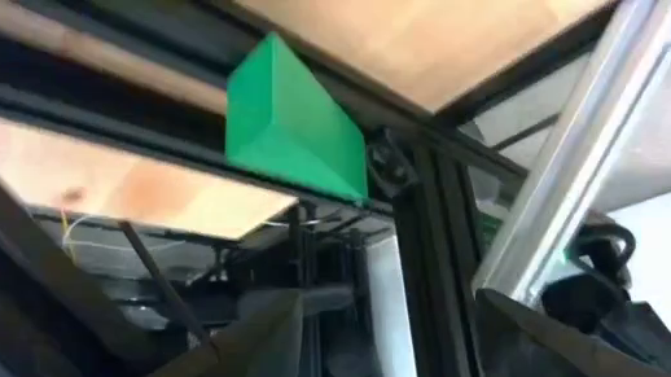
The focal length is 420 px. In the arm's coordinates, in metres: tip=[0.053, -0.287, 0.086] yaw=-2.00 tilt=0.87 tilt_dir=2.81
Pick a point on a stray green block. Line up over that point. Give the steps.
Stray green block: at (293, 119)
Spot straight below the gripper: (347, 2)
Error right in the picture ≈ -0.022 m
Error up in the picture ≈ -0.001 m
Picture right, in the arm's axes = (cos(yaw), sin(yaw)) = (cos(-2.00), sin(-2.00)) = (-0.416, -0.909)
Picture up, in the arm's axes = (-sin(yaw), cos(yaw)) = (0.909, -0.416)
Move = error right · picture right + error up · picture up = -0.022 · (-0.416, -0.909) + (-0.001) · (0.909, -0.416) = (0.008, 0.020) m
Goal = tip + move = (0.053, -0.287) + (0.008, 0.020) = (0.061, -0.267) m
Length of the move = √(0.008² + 0.020²) = 0.022 m
Lined up before moving (within 0.02 m)? 0.022 ≥ 0.02, so no
